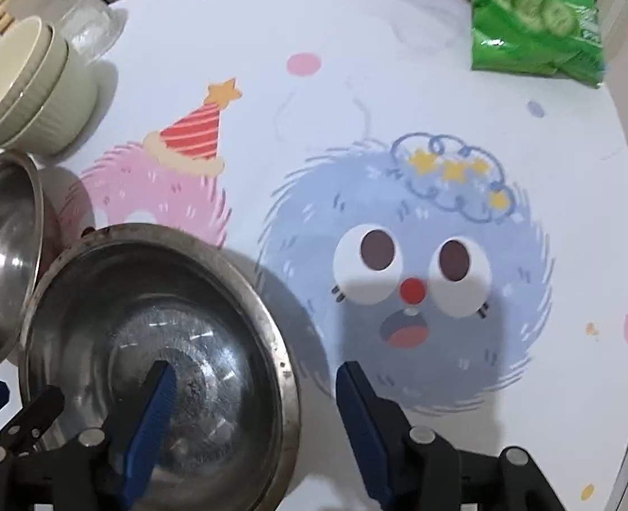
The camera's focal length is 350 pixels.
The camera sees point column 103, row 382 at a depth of 19.3 centimetres.
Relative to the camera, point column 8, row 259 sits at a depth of 23.0 centimetres.
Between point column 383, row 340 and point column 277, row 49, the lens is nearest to point column 383, row 340.
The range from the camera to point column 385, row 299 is 18.6 centimetres.
